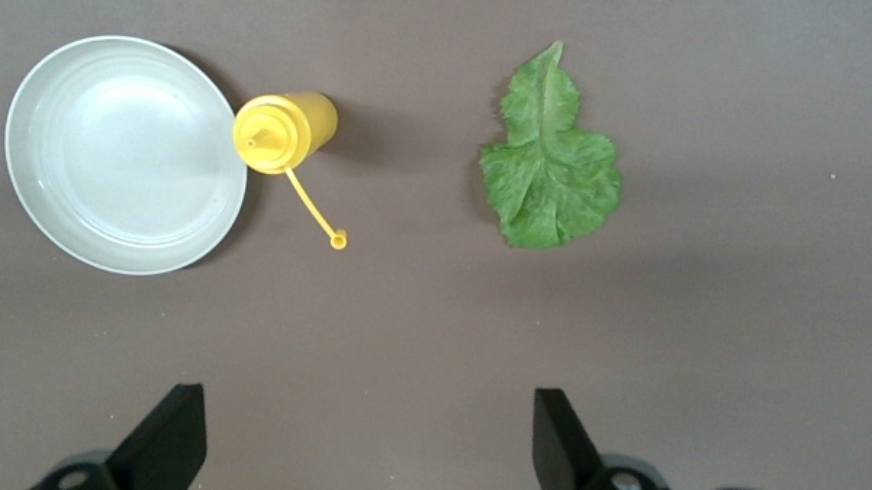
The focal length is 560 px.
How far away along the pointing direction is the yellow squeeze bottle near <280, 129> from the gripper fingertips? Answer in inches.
6.8 inches in the pointing direction.
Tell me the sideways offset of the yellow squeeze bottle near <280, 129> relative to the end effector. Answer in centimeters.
For the yellow squeeze bottle near <280, 129>: 6.3 centimeters left.
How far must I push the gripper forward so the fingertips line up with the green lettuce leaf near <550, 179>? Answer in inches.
Around 12.2 inches forward.
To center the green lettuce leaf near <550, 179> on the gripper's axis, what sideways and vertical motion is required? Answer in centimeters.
Aligning the claw with the green lettuce leaf near <550, 179> in the gripper frame takes 13.0 centimeters right and 3.9 centimeters up.
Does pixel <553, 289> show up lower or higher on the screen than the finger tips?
Pixel <553, 289> is higher in the frame.
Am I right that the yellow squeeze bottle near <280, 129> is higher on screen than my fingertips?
Yes.
